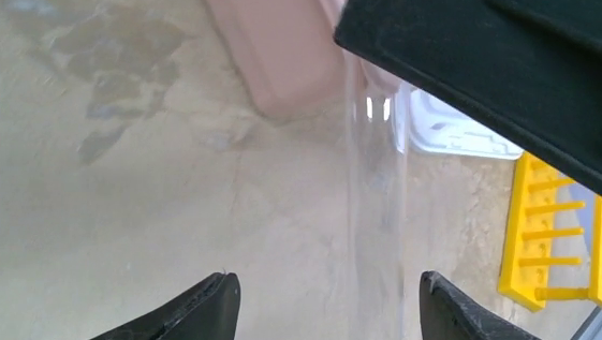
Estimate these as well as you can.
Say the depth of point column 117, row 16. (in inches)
12.6 in.

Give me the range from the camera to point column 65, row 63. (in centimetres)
29.5 cm.

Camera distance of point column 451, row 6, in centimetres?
10.4 cm.

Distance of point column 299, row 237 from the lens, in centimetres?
35.7 cm.

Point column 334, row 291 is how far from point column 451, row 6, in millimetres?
292 mm.

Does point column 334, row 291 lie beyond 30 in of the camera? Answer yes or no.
No.

